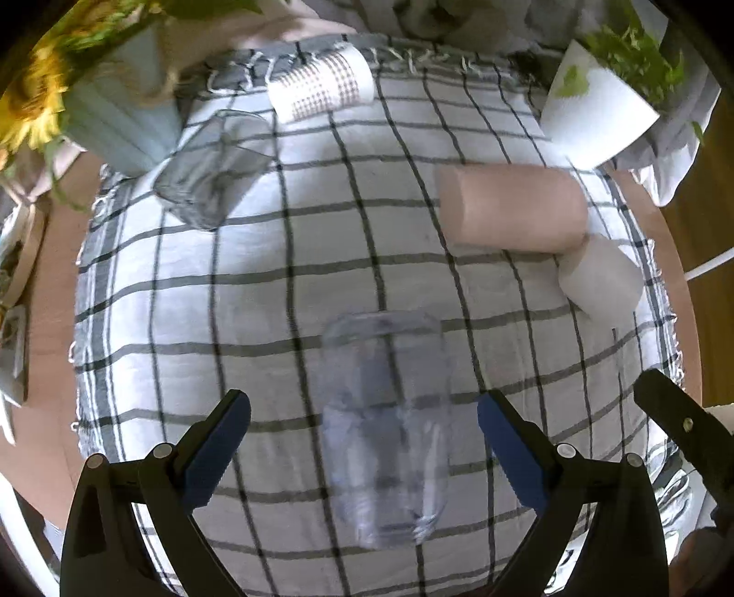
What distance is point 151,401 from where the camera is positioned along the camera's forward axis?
0.17 m

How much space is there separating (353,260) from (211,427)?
0.15 m

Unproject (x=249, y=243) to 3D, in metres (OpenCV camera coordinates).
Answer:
(-0.089, -0.054, 0.204)

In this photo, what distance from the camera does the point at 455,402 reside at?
183mm

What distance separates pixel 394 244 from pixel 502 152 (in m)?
0.18

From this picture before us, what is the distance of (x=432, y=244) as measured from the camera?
0.21m

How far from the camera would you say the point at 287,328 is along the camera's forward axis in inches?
7.45

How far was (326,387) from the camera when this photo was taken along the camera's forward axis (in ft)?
0.59

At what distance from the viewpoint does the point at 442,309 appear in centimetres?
19.9

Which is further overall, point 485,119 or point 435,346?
point 485,119

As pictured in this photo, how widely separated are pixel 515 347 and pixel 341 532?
0.621 ft

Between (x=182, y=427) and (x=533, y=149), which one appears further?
(x=533, y=149)

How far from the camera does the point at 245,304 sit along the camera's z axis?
0.19m

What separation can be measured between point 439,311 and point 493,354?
5.4cm

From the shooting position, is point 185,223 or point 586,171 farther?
point 586,171

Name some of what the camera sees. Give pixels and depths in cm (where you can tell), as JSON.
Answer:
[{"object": "clear square glass", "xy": [207, 179]}, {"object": "white plant pot", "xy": [597, 106]}, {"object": "patterned paper cup", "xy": [321, 85], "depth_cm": 19.9}, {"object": "checked cloth", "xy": [275, 294], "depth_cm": 19.5}, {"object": "white cup", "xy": [601, 280], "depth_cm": 16.1}, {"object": "pink cup", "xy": [509, 211], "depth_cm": 16.4}]

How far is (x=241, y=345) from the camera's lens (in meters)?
0.18

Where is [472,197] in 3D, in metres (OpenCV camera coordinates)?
(0.070, -0.074, 0.163)
